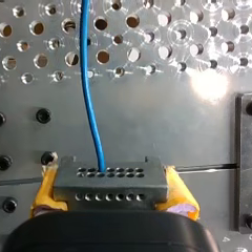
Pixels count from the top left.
Question: Which is further into the scene, the surface at <239, 22> or the surface at <92, 178>?
a) the surface at <92, 178> b) the surface at <239, 22>
Answer: b

Question: Tell me the distance between the camera and the surface at <93, 88>.
a) 117 mm b) 366 mm c) 207 mm d) 647 mm
Answer: c

Question: what depth is the surface at <195, 181> at
a) 814 mm b) 225 mm c) 428 mm
Answer: b

Question: Let me know the depth of the surface at <103, 84>.
a) 97 mm b) 207 mm
Answer: b

Question: i need the depth for the surface at <159, 86>
a) 211 mm b) 99 mm
Answer: a

Question: Please estimate how far the surface at <214, 170> lies from the surface at <92, 178>.
a) 135 mm b) 267 mm
Answer: a

Question: Can you tell how far the surface at <214, 170> is from the camera?
a) 153 mm b) 225 mm c) 331 mm
Answer: b

Question: Estimate the real-world distance between the surface at <195, 181> and the surface at <93, 88>.
a) 311 mm b) 173 mm c) 96 mm d) 53 mm
Answer: c

